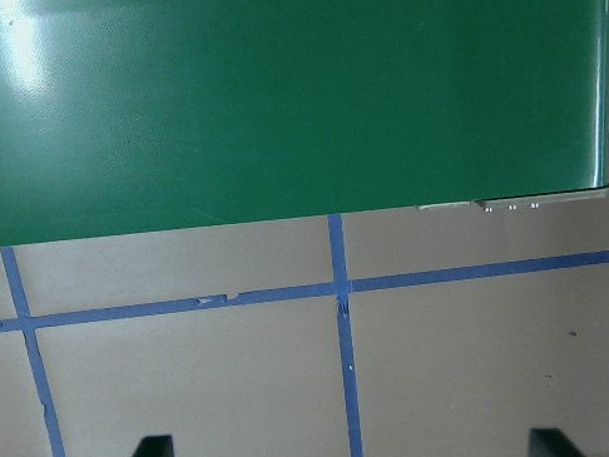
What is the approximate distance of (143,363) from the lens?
1.510ft

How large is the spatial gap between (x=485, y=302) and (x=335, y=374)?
0.428 feet

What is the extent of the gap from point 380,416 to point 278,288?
0.138 metres

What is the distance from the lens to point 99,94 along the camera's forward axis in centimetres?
34.1

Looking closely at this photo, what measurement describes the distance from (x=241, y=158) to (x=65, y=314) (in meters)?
0.208

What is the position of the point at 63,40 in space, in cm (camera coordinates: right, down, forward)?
(-13.8, -10.7, 33.4)

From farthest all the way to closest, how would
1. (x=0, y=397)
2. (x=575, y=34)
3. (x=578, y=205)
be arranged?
(x=0, y=397), (x=578, y=205), (x=575, y=34)

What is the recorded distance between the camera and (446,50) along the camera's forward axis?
0.335m

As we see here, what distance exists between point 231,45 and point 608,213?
0.299 m

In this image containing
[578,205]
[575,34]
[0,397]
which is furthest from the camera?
[0,397]

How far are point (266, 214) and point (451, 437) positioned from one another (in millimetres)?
263

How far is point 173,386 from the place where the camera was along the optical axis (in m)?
0.466

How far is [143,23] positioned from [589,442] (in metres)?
0.466

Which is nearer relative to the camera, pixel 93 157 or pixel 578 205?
pixel 93 157

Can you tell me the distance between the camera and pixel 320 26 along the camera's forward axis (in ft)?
1.087

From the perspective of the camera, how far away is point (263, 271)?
441 mm

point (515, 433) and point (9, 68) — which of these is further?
point (515, 433)

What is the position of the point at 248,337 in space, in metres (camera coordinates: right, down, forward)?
(-0.044, 0.085, 0.455)

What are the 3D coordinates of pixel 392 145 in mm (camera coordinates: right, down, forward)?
(53, -49, 347)

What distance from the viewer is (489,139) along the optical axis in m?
0.346

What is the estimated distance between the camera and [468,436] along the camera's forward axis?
0.479 meters

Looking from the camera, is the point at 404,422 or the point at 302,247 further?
the point at 404,422

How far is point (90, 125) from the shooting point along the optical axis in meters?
0.345
